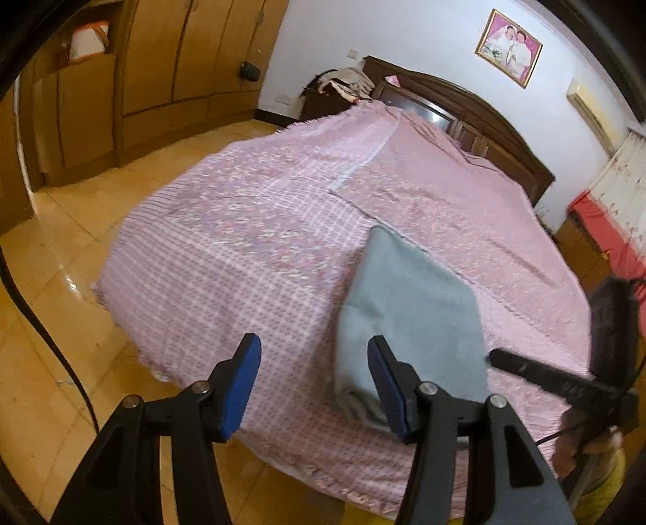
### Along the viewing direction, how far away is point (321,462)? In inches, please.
7.3in.

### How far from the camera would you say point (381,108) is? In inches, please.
54.6in.

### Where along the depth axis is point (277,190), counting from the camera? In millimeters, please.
323mm.

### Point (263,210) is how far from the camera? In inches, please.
11.1in.

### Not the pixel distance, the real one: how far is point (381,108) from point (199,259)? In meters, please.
1.725m.

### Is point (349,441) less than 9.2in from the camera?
Yes.

